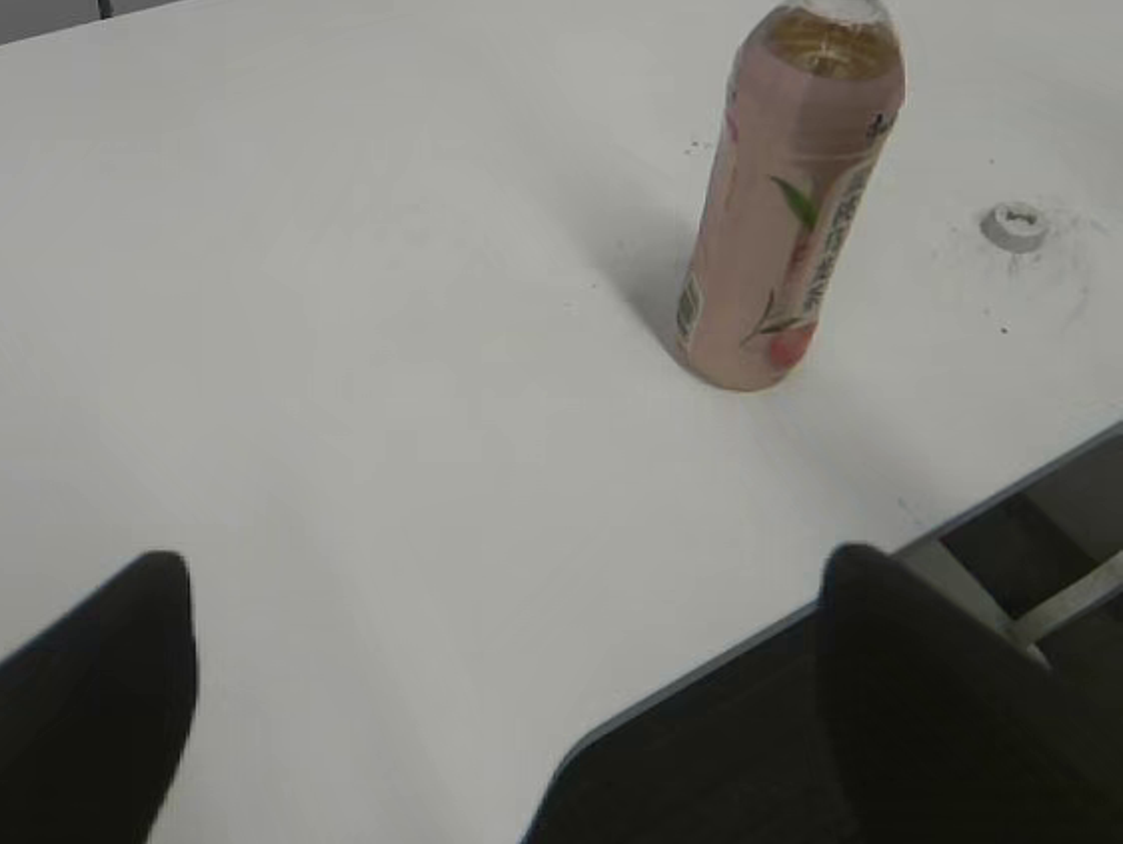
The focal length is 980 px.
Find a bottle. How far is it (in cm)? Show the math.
Pixel: (818, 75)
Edge pixels: (723, 124), (867, 179)
Apparent size = sqrt((867 - 723)^2 + (179 - 124)^2) = 154 px
Actual size: about 5.8 cm
Depth = focal length * actual size / apparent size = 980 * 5.8 / 154 = 36.9 cm
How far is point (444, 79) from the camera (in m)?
0.64
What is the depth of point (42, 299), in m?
0.50
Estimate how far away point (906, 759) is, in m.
0.09
